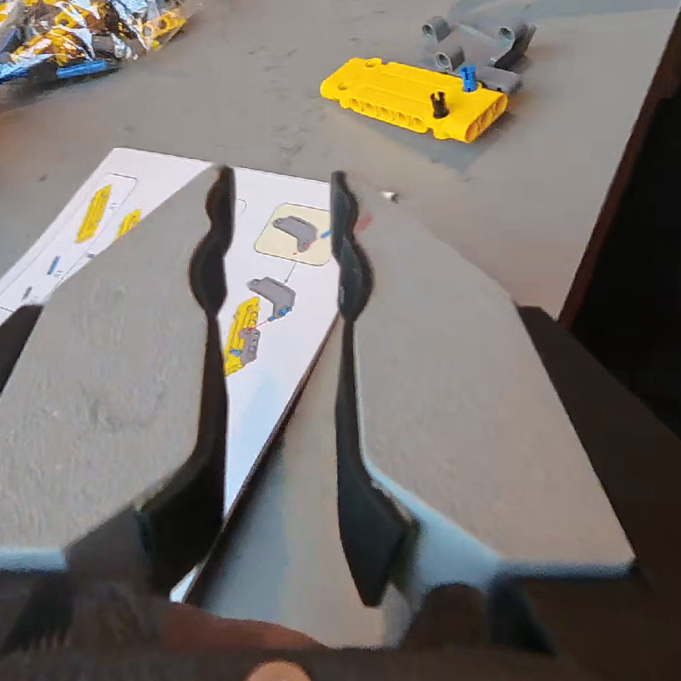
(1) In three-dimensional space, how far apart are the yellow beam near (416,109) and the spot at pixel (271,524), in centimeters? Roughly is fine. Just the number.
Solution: 15
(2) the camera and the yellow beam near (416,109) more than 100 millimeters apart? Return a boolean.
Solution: true
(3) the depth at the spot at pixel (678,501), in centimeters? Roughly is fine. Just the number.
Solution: 8
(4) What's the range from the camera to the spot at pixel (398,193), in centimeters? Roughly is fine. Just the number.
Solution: 23
